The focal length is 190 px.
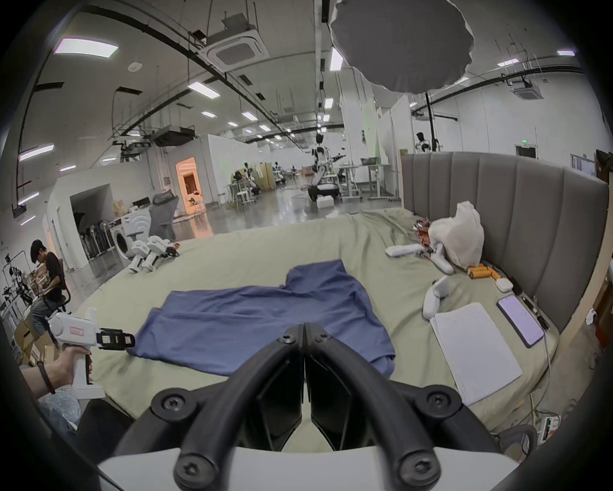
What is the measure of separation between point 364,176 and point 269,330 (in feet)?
16.738

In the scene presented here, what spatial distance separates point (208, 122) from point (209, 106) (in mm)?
712

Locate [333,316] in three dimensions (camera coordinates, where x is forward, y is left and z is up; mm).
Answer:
(406, -62, -162)

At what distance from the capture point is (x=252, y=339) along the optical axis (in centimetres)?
37.6

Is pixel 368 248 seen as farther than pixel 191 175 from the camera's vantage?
No

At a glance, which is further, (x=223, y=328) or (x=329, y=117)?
(x=329, y=117)

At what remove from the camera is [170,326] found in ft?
1.365

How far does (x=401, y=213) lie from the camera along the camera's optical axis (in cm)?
98.5

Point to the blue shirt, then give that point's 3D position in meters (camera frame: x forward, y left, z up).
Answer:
[257, 318], at (0.437, 0.122, -0.184)

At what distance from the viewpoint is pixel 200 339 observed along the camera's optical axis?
0.377 metres

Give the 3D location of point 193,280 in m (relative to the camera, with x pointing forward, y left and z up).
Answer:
(0.666, 0.458, -0.141)

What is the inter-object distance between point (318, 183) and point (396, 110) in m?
2.395

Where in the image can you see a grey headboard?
(502, 209)

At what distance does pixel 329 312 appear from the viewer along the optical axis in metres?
0.423

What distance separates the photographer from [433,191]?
0.717 meters

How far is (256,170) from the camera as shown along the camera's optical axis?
653.5cm

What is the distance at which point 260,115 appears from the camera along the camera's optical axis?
611.0 cm

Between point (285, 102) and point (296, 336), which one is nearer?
point (296, 336)

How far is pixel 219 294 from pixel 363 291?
42.9 centimetres
